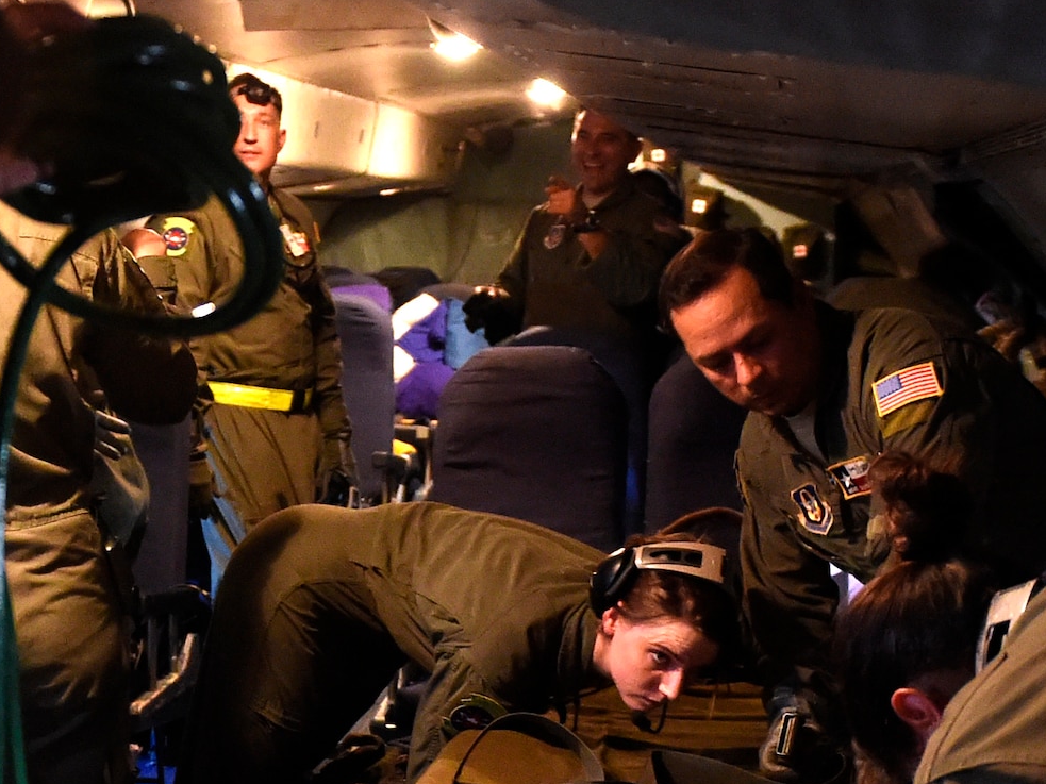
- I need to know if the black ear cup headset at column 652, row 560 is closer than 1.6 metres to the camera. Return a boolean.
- false
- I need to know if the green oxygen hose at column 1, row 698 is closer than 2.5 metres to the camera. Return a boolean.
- true
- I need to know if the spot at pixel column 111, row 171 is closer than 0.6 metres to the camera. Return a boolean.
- false
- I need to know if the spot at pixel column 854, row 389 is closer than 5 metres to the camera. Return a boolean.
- true
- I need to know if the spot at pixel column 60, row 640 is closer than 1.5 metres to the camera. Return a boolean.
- false
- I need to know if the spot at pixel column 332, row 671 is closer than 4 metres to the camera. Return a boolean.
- true
